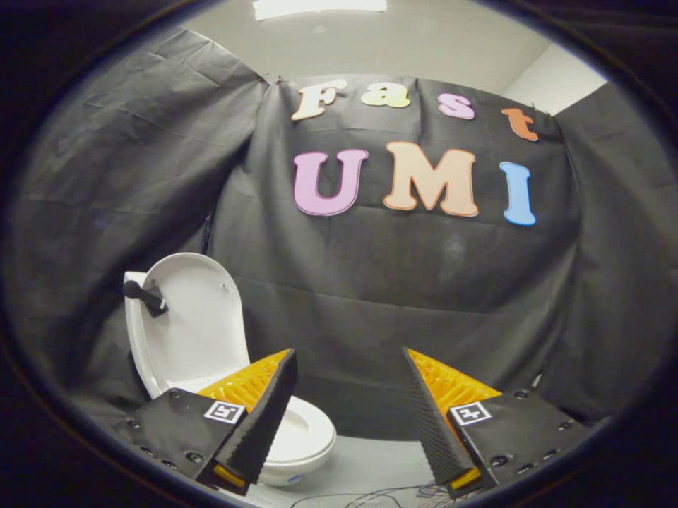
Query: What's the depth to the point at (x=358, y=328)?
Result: approximately 72.5 centimeters
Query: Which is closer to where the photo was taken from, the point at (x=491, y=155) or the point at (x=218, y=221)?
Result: the point at (x=491, y=155)
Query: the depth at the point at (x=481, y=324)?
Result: approximately 64.0 centimeters
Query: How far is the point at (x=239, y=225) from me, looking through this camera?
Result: approximately 87.6 centimeters
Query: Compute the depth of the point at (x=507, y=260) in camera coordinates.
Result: approximately 64.1 centimeters
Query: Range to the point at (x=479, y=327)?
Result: approximately 63.9 centimeters
